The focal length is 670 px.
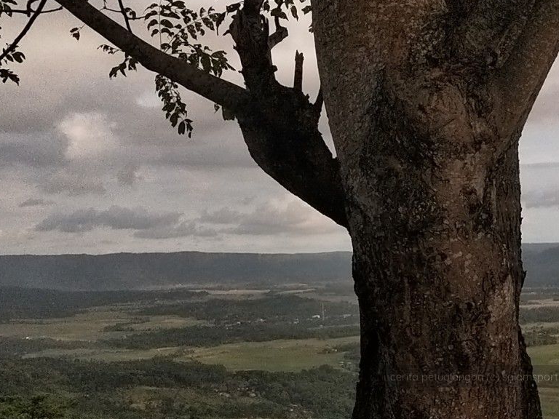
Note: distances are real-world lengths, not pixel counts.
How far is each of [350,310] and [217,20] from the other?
8.51 meters

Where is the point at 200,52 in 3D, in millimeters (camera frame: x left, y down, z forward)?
(545, -1107, 4825)

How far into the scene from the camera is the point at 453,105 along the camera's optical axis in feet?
6.02

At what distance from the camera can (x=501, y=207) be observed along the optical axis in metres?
2.10

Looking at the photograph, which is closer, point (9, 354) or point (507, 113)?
point (507, 113)

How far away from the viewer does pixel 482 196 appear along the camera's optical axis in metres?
1.87

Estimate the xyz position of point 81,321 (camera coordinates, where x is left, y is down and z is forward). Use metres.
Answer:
(3.82, 2.20, 13.44)

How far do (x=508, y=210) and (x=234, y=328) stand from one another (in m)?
12.7

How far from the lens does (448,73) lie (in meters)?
1.88

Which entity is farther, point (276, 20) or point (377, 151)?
point (276, 20)

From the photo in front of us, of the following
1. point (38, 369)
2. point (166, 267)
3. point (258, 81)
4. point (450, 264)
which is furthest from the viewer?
point (166, 267)

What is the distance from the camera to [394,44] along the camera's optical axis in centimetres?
195

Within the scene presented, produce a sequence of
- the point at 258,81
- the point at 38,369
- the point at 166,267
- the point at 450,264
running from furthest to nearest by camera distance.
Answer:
1. the point at 166,267
2. the point at 38,369
3. the point at 258,81
4. the point at 450,264

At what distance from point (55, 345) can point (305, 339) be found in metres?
5.02

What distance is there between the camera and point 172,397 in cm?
1175

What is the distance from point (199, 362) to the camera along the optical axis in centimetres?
1334

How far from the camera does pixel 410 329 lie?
6.09 feet

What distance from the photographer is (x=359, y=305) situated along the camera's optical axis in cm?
207

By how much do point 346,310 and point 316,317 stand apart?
2.99 ft

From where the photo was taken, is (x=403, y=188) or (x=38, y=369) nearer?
(x=403, y=188)

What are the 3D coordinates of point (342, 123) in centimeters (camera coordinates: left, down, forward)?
(-20, -27, 206)

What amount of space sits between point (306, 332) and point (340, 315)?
4.18 feet

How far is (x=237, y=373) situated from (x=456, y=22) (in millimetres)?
12005
